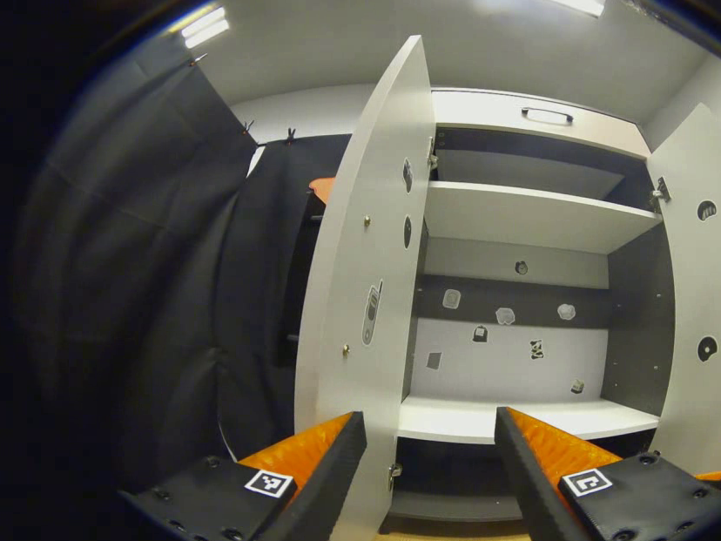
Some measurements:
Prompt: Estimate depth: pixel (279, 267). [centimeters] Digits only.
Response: 126.0

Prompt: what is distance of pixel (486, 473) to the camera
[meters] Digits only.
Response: 0.424

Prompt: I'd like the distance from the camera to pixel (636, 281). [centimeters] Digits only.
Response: 38.1

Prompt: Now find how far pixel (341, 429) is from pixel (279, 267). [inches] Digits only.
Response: 47.1

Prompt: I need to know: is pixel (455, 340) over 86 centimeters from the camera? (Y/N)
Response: N.

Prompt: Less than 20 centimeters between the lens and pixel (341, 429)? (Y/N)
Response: Y.

